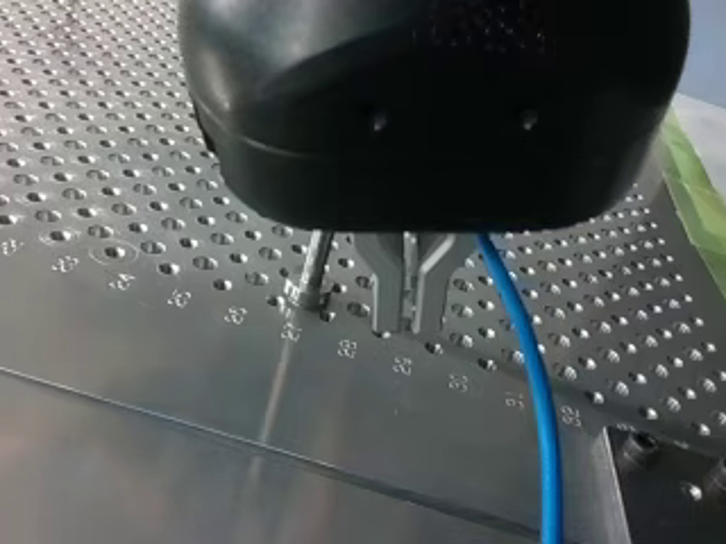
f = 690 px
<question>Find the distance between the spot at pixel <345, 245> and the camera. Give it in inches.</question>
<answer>11.6 in.</answer>
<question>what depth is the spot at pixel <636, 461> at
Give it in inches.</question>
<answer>8.6 in.</answer>
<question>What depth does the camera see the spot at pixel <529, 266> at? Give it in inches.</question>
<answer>12.7 in.</answer>
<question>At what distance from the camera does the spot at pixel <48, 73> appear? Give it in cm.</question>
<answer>36.8 cm.</answer>
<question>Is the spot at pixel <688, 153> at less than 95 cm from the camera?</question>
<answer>Yes.</answer>
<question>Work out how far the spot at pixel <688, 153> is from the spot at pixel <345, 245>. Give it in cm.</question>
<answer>38.5 cm.</answer>
